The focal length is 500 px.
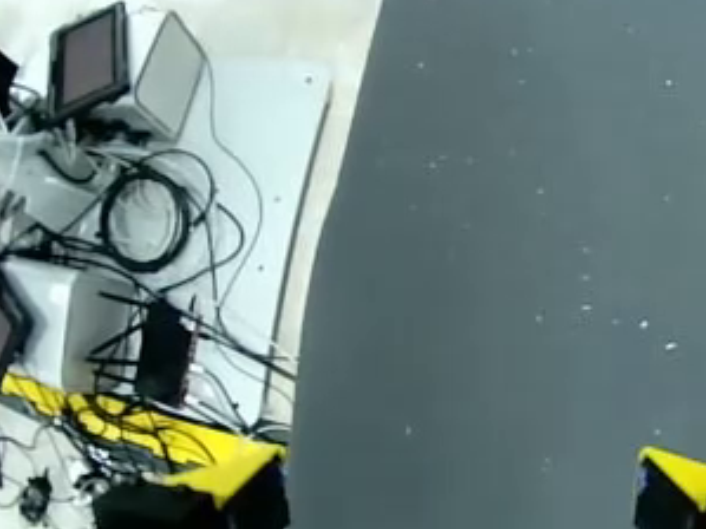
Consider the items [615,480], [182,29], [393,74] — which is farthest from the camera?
[182,29]

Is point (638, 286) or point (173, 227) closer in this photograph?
point (638, 286)

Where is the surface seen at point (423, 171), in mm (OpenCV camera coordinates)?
(42, -56, 295)

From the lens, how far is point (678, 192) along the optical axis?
0.268m

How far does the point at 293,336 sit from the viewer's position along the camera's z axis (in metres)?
0.993

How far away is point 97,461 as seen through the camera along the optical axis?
1.072 m

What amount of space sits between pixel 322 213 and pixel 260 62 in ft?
1.313

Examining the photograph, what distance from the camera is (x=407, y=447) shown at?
271 mm

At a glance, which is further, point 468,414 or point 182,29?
point 182,29

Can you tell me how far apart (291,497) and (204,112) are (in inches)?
38.51

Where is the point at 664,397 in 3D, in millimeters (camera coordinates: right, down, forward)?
(186, 83, 250)

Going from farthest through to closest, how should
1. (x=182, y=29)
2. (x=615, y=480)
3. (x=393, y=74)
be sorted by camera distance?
1. (x=182, y=29)
2. (x=393, y=74)
3. (x=615, y=480)

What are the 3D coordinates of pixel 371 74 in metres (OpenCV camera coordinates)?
(0.009, -0.125, 0.312)

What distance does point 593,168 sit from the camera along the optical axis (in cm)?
27.9

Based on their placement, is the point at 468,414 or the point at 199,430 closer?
the point at 468,414

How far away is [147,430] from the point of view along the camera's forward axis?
104.2 cm

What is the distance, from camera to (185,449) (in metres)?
1.032

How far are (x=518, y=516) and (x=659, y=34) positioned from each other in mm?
350

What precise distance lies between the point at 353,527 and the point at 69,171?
97.9 cm

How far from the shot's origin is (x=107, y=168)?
1.019m

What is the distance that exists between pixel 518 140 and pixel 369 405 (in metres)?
0.184

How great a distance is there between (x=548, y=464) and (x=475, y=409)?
0.182ft

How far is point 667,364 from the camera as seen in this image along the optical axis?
0.253 m
